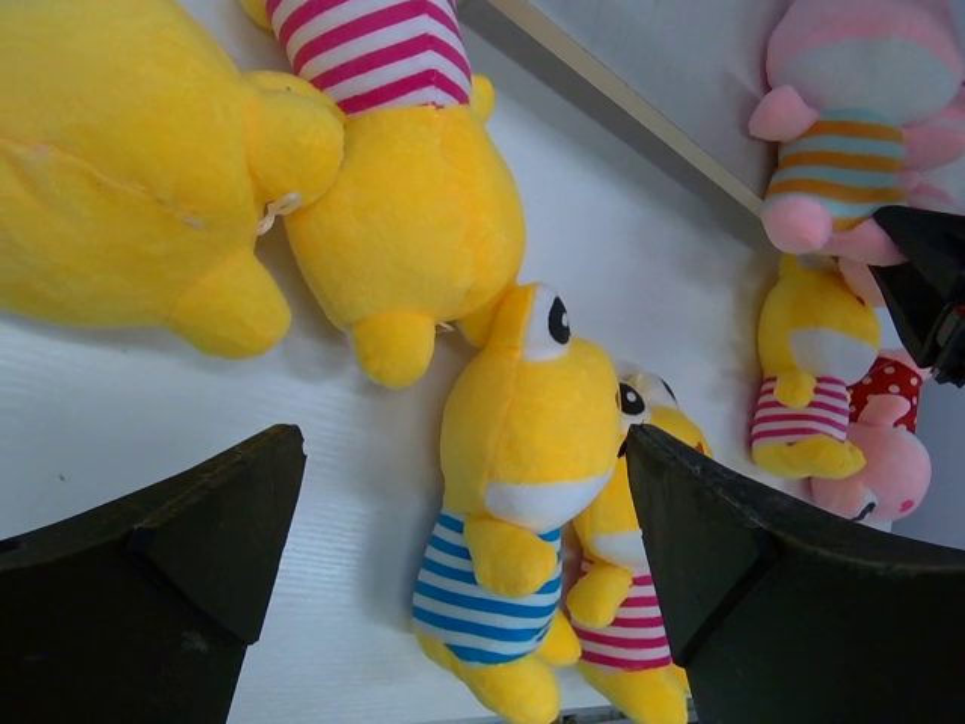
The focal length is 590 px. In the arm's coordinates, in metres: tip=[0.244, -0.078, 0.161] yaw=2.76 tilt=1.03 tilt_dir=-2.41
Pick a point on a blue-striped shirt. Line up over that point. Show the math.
Blue-striped shirt: pixel (487, 626)
Where the gripper would land: (278, 405)
Offset right in the picture ≈ 0.075 m
Offset up in the picture ≈ -0.104 m
Picture right, in the arm's axes = (cos(yaw), sin(yaw)) = (cos(2.76), sin(2.76)) = (-0.928, 0.372)
Picture up, in the arm's axes = (-sin(yaw), cos(yaw)) = (-0.372, -0.928)
Move = offset right × picture right + offset up × picture up = 0.075 × (-0.928, 0.372) + (-0.104) × (-0.372, -0.928) = (-0.031, 0.124) m
Goal = tip + move = (0.244, -0.078) + (-0.031, 0.124) = (0.213, 0.046) m
Length of the move = √((-0.031)² + 0.124²) = 0.128 m
Lined up already (within 0.02 m)? 0.128 ≥ 0.02, so no
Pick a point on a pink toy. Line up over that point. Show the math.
Pink toy: pixel (863, 71)
Where the gripper would land: (278, 405)
Offset right in the picture ≈ 0.305 m
Offset up in the picture ≈ 0.190 m
Picture right, in the arm's axes = (cos(yaw), sin(yaw)) = (cos(2.76), sin(2.76)) = (-0.928, 0.372)
Picture up, in the arm's axes = (-sin(yaw), cos(yaw)) = (-0.372, -0.928)
Move = offset right × picture right + offset up × picture up = 0.305 × (-0.928, 0.372) + 0.190 × (-0.372, -0.928) = (-0.354, -0.063) m
Goal = tip + move = (0.244, -0.078) + (-0.354, -0.063) = (-0.110, -0.141) m
Length of the move = √((-0.354)² + (-0.063)²) = 0.360 m
Lined up already (within 0.02 m)? 0.360 ≥ 0.02, so no
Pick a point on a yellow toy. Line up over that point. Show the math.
Yellow toy: pixel (145, 154)
Where the gripper would land: (278, 405)
Offset right in the picture ≈ -0.064 m
Offset up in the picture ≈ 0.078 m
Picture right, in the arm's axes = (cos(yaw), sin(yaw)) = (cos(2.76), sin(2.76)) = (-0.928, 0.372)
Picture up, in the arm's axes = (-sin(yaw), cos(yaw)) = (-0.372, -0.928)
Move = offset right × picture right + offset up × picture up = -0.064 × (-0.928, 0.372) + 0.078 × (-0.372, -0.928) = (0.030, -0.096) m
Goal = tip + move = (0.244, -0.078) + (0.030, -0.096) = (0.274, -0.174) m
Length of the move = √(0.030² + (-0.096)²) = 0.101 m
Lined up already (within 0.02 m)? 0.101 ≥ 0.02, so no
